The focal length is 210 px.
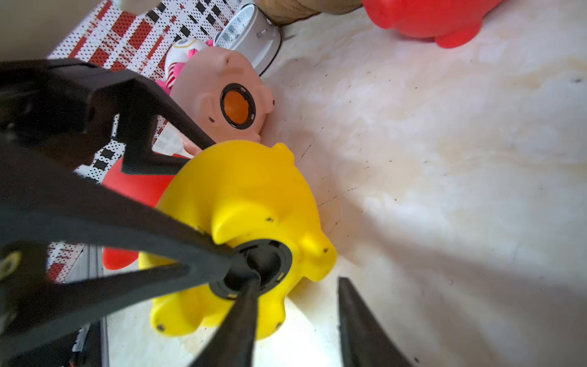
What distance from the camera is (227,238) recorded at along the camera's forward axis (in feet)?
0.299

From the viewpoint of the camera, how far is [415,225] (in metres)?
0.129

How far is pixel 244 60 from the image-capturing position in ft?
0.730

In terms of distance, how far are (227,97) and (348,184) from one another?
14.9 centimetres

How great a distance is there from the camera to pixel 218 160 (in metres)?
0.112

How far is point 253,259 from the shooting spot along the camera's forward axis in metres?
0.110

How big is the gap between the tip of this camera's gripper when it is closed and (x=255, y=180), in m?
0.055

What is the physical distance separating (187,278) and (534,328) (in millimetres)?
151

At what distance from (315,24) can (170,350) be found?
417mm

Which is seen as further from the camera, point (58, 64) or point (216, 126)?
point (216, 126)

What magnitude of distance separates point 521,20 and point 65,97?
269mm

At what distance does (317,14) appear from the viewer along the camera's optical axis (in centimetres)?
30.5

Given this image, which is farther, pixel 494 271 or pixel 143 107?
pixel 143 107

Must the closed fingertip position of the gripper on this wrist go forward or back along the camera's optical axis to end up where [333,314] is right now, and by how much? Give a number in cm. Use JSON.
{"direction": "forward", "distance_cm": 4.2}

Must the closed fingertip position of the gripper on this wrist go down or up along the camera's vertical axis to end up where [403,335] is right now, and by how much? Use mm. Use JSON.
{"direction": "down", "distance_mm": 29}

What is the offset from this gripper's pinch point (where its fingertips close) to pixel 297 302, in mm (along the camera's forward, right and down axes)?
(60, 1, 35)

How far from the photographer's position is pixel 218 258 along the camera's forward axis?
0.089 m

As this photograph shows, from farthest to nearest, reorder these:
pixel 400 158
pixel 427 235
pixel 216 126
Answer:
1. pixel 216 126
2. pixel 400 158
3. pixel 427 235

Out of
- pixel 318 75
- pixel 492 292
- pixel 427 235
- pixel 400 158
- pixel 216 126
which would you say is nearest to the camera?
pixel 492 292

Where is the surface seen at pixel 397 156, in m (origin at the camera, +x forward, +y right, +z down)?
(0.152, 0.076, -0.016)

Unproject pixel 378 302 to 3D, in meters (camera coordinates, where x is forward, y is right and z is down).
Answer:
(0.125, 0.051, 0.069)

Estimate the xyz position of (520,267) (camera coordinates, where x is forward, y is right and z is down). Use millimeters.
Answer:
(97, 107, 39)

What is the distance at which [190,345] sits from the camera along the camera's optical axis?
201 millimetres

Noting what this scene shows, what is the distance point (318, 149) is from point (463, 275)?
136 millimetres

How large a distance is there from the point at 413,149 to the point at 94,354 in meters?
0.461

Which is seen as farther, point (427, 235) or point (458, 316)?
point (427, 235)

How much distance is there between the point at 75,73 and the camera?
0.104 meters
